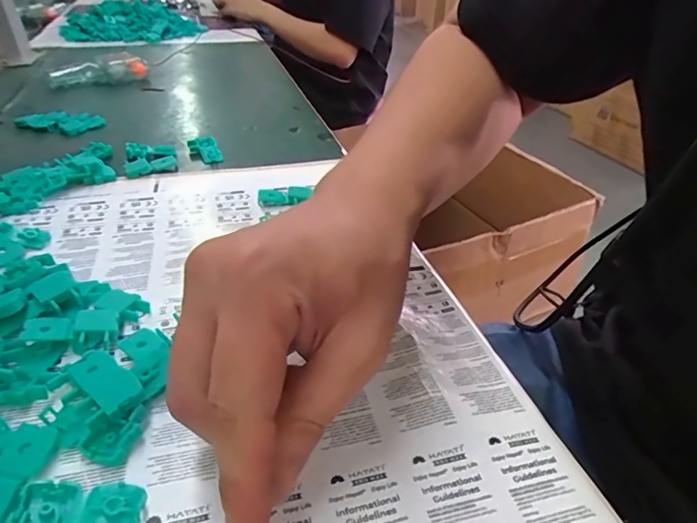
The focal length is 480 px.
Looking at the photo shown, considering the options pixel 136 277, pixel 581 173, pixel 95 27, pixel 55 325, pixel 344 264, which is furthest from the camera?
pixel 581 173

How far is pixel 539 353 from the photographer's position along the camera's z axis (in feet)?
1.13

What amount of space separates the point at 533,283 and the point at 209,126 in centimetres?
53.8

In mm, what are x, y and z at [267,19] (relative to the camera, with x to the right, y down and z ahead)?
(-169, -506, 1010)

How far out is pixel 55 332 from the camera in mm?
240

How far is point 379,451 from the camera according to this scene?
206mm

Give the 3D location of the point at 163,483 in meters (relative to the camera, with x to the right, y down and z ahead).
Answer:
(-0.073, 0.088, 0.192)

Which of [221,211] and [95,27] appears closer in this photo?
[221,211]

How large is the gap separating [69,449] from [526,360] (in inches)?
11.06

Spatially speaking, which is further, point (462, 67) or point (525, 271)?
point (525, 271)

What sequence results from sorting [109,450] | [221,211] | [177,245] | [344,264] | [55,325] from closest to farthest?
[344,264], [109,450], [55,325], [177,245], [221,211]

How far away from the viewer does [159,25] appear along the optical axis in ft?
2.87

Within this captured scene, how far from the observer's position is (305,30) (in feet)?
3.26

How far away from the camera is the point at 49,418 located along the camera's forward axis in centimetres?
20.9

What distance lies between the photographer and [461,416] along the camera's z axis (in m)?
0.22

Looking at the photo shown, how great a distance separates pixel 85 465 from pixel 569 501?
0.636ft

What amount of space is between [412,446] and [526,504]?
48mm

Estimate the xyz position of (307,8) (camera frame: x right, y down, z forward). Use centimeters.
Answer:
(-9.0, -55.3, 105.7)

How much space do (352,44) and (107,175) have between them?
28.58 inches

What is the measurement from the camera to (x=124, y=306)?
0.865 ft

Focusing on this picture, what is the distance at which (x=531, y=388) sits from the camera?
32.3 cm

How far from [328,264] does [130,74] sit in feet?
2.00

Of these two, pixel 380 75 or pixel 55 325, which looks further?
pixel 380 75
